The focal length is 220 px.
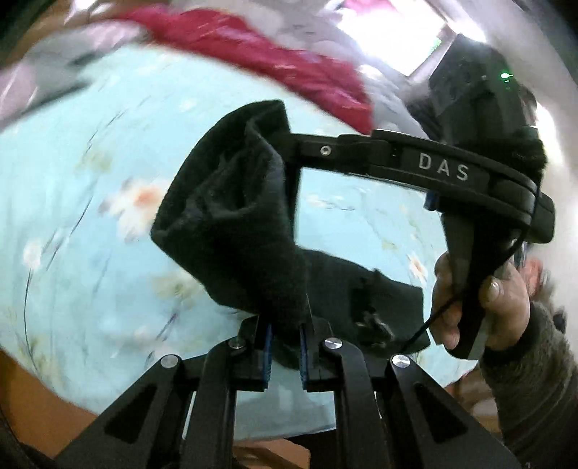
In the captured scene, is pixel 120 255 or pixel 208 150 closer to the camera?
pixel 208 150

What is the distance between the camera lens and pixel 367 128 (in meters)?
0.93

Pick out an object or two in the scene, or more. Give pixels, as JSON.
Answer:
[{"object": "black pants", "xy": [231, 216]}, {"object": "floral bed sheet", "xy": [90, 216]}]

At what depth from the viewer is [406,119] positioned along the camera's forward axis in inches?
38.94

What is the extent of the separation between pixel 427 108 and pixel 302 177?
2295 mm

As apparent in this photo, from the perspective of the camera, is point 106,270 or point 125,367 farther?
point 106,270

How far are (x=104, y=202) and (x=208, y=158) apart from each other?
8.84 inches

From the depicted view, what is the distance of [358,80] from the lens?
1.01 m

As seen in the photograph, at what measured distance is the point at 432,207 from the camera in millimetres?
77

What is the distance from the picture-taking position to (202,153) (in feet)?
0.32

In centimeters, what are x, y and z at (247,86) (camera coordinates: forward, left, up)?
(62.1, 12.3, 52.9)

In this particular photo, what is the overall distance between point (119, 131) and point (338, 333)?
0.49 meters

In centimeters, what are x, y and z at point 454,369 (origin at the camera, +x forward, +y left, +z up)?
(42.0, -49.5, -36.9)

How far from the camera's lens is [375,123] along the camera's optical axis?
3.183 ft

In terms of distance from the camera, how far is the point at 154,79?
0.41m

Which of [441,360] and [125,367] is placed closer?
[125,367]

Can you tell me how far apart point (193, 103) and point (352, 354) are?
1.862ft

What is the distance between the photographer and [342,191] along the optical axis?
51.9 centimetres
